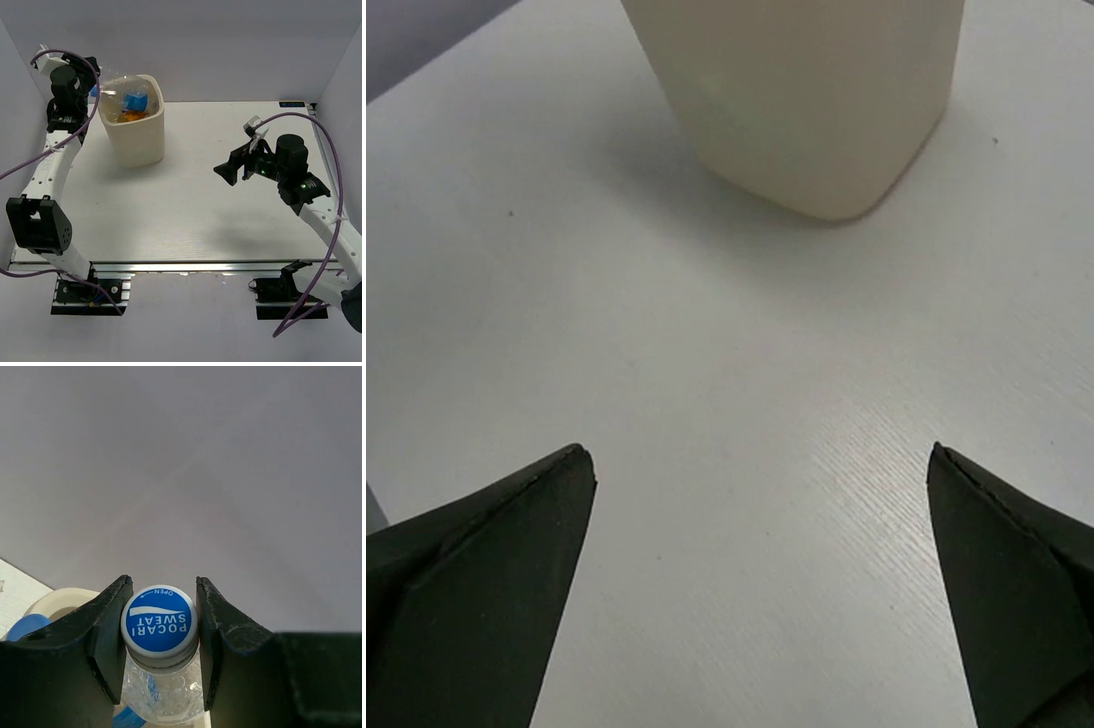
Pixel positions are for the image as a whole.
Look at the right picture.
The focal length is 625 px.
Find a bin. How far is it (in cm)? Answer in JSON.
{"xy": [802, 98], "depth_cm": 36.8}
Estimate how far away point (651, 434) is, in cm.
43.3
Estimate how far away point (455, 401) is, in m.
0.469
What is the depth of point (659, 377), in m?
0.450
